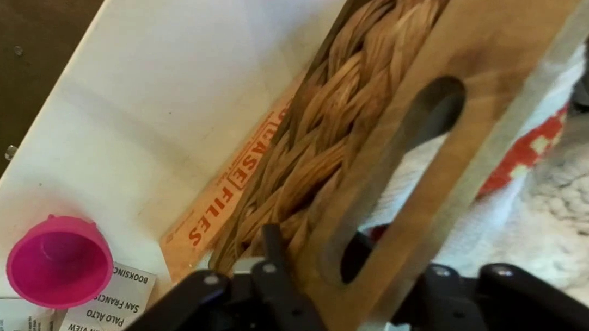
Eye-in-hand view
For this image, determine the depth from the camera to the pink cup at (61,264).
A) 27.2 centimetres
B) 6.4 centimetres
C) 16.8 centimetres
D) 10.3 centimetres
A) 27.2 centimetres
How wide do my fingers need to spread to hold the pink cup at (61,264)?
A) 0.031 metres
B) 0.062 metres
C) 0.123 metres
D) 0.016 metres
B) 0.062 metres
